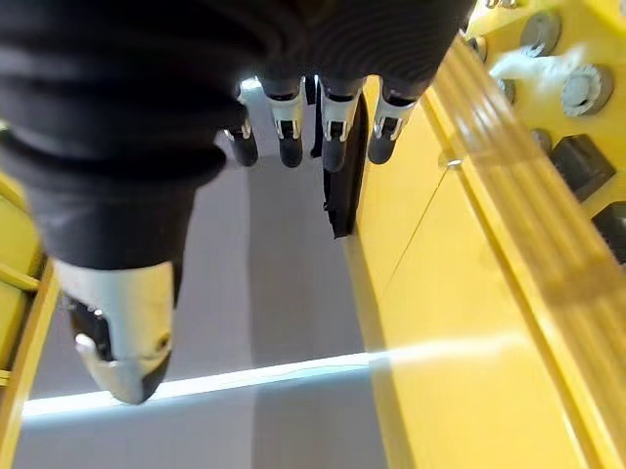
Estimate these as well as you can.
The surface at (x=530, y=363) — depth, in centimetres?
It's about 20.8 cm away.

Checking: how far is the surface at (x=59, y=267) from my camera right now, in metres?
Somewhere near 0.079 m.

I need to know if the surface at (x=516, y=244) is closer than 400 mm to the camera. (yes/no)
yes

